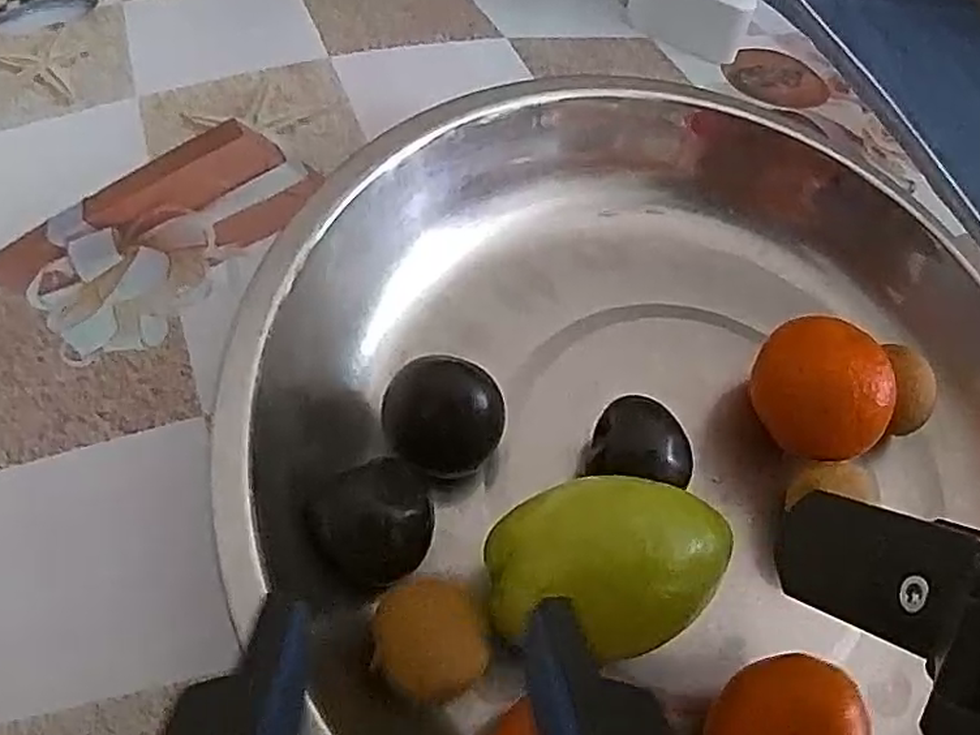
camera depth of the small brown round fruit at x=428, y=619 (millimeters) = 153
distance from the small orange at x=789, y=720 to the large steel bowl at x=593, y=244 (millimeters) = 143
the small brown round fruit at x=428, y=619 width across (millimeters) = 22
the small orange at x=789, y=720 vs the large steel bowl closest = small orange
